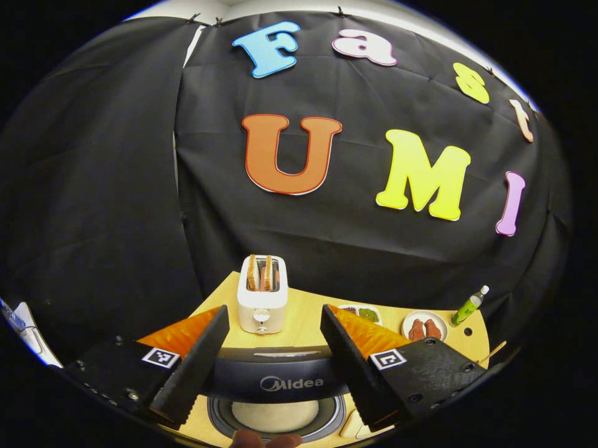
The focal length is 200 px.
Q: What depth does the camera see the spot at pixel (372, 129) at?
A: 521 millimeters
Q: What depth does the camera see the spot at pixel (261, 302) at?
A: 379 millimeters
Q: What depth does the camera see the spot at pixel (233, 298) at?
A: 526 millimeters
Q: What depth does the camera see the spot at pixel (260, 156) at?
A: 610 millimeters
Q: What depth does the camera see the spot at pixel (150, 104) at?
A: 394 millimeters
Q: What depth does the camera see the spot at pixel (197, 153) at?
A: 596 millimeters
